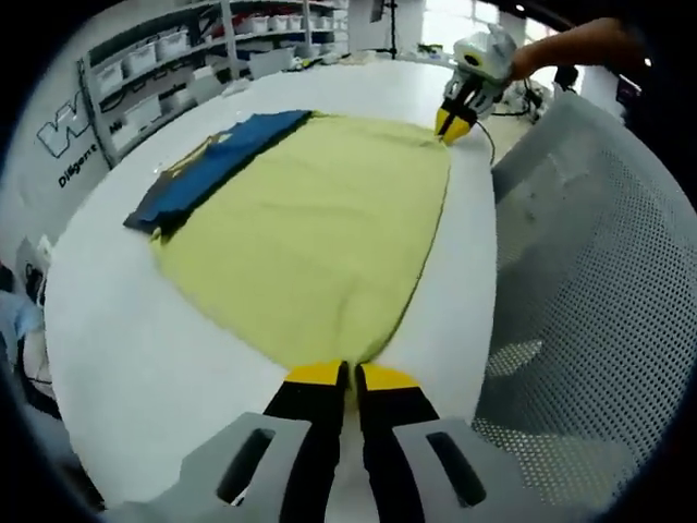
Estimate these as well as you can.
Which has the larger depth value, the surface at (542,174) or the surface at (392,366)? surface at (542,174)
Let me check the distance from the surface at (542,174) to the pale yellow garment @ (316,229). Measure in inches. 8.8
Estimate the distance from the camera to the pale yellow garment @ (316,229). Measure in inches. 7.3
